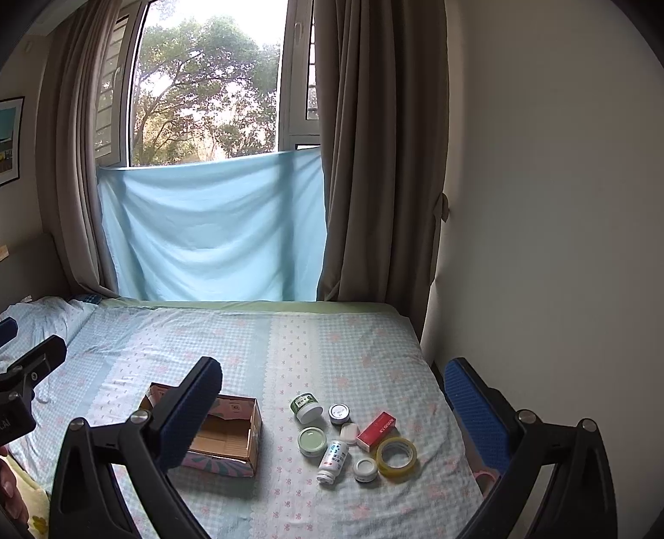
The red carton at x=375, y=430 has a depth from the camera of 535 millimetres.
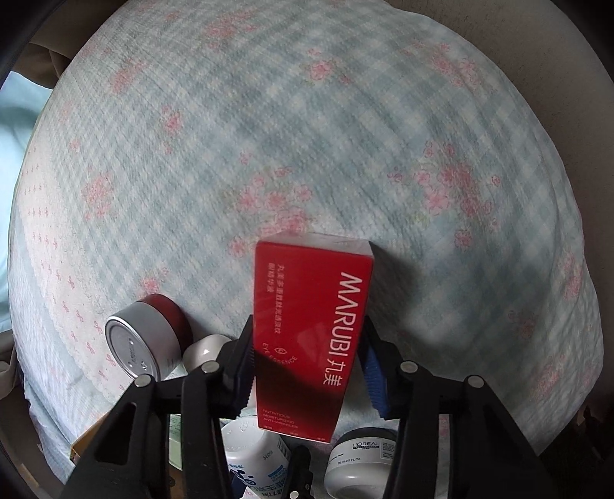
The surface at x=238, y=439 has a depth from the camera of 123 millimetres.
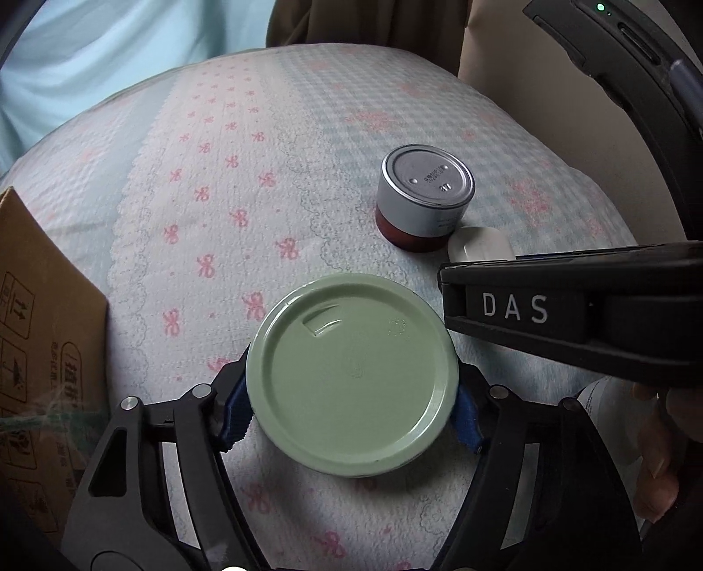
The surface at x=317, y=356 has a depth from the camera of 83 millimetres.
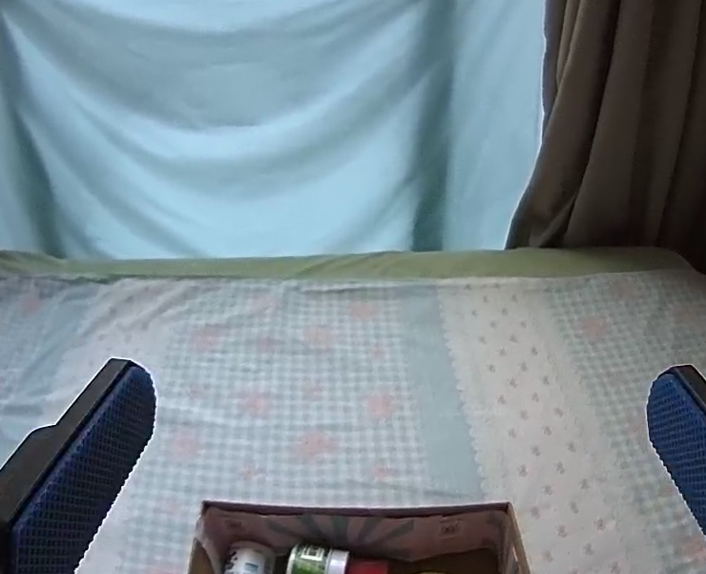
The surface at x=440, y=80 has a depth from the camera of 1082 millimetres.
